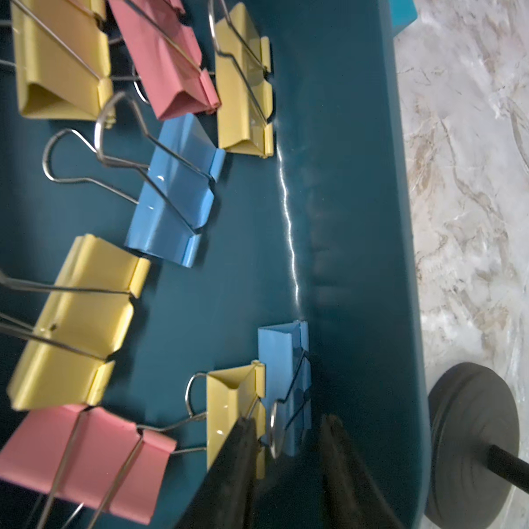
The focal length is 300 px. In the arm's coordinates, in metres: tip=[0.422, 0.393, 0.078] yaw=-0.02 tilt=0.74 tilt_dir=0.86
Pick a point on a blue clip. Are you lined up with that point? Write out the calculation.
Blue clip: at (283, 361)
Going straight down, the gripper lands at: (249, 397)
Offset right in the image ≈ 0.017 m
Offset up in the image ≈ 0.011 m
Image right, in the arm's axes = (cos(yaw), sin(yaw)) = (cos(-0.02), sin(-0.02)) = (1.000, -0.020)
Image up, in the arm's axes = (-sin(yaw), cos(yaw)) = (0.020, 1.000)
Move = offset right × image right + offset up × image up = 0.017 × (1.000, -0.020) + 0.011 × (0.020, 1.000) = (0.017, 0.011) m
New position = tip + move = (0.422, 0.393) + (0.017, 0.011) = (0.439, 0.404) m
Distance to move = √(0.017² + 0.011²) = 0.02025 m
Lined up (within 0.02 m)? 0.02025 ≥ 0.02, so no
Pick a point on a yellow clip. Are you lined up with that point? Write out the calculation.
Yellow clip: at (234, 398)
Going straight down, the gripper lands at: (249, 397)
Offset right in the image ≈ -0.008 m
Offset up in the image ≈ 0.002 m
Image right, in the arm's axes = (cos(yaw), sin(yaw)) = (cos(-0.02), sin(-0.02)) = (1.000, -0.020)
Image up, in the arm's axes = (-sin(yaw), cos(yaw)) = (0.020, 1.000)
Move = offset right × image right + offset up × image up = -0.008 × (1.000, -0.020) + 0.002 × (0.020, 1.000) = (-0.008, 0.002) m
New position = tip + move = (0.422, 0.393) + (-0.008, 0.002) = (0.414, 0.395) m
Distance to move = √((-0.008)² + 0.002²) = 0.008 m
Lined up (within 0.02 m)? 0.008 < 0.02, so yes
